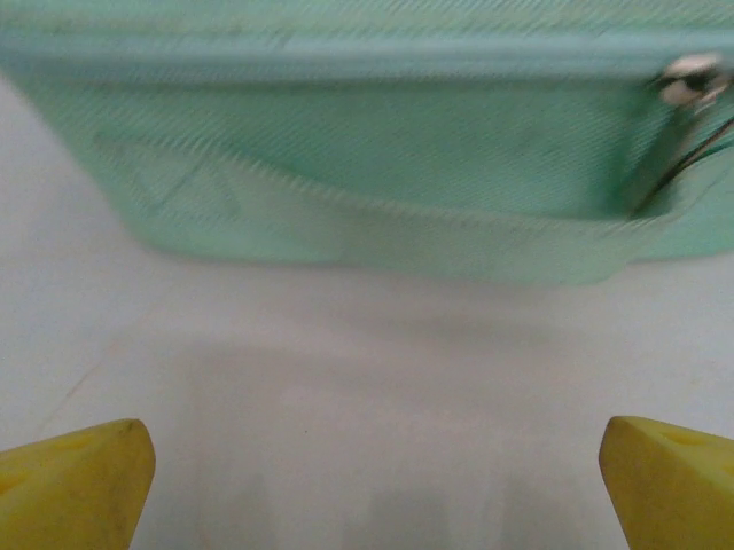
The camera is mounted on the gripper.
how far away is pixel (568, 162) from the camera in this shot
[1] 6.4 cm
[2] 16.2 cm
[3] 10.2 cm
[3] 10.2 cm
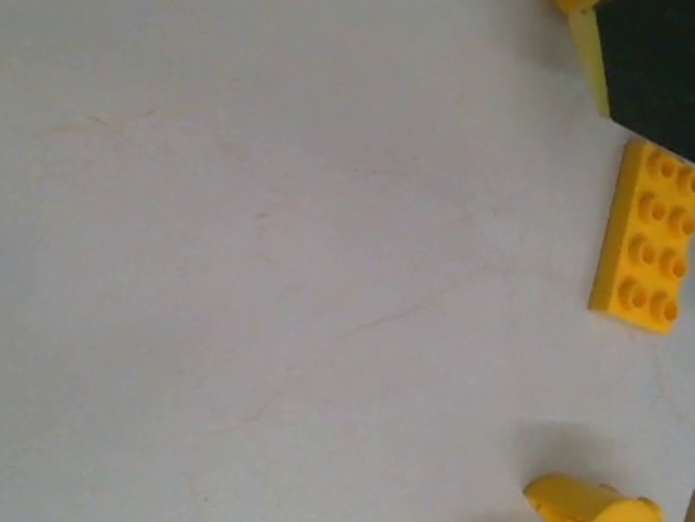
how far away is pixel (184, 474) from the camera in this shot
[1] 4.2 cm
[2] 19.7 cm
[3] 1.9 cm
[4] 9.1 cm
[2] 19.7 cm
